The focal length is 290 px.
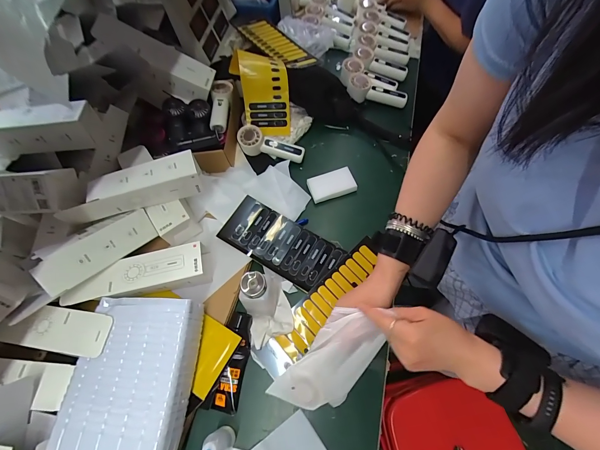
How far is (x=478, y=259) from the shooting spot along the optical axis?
389 mm

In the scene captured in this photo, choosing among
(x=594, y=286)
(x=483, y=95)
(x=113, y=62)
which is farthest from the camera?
(x=113, y=62)

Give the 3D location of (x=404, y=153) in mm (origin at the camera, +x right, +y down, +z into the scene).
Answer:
(256, -174, 706)

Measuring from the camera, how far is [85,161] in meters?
0.58

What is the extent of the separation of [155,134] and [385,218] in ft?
1.90

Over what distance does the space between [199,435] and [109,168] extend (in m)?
0.54

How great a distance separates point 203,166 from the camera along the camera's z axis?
666 millimetres

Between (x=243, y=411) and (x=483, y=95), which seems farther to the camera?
(x=243, y=411)

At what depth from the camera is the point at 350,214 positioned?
0.65 meters

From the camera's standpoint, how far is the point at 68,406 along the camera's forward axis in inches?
16.09

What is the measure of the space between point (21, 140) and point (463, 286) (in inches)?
30.48

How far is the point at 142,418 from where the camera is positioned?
0.40 meters

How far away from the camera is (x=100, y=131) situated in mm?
574

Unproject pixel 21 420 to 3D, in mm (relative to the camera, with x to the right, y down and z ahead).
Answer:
(-410, 288, 424)

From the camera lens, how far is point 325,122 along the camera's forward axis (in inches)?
29.30

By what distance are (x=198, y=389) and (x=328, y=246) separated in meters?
0.34

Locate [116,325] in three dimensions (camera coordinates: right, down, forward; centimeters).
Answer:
(-28.6, 15.7, 44.9)

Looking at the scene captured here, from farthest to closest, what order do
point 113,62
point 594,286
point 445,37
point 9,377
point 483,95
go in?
point 445,37 > point 113,62 > point 9,377 > point 483,95 > point 594,286

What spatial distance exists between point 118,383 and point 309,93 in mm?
688

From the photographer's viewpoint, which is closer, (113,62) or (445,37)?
(113,62)

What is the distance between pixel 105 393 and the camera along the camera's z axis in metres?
0.41

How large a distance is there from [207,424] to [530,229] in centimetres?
52.7

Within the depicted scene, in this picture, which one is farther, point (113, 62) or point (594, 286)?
point (113, 62)
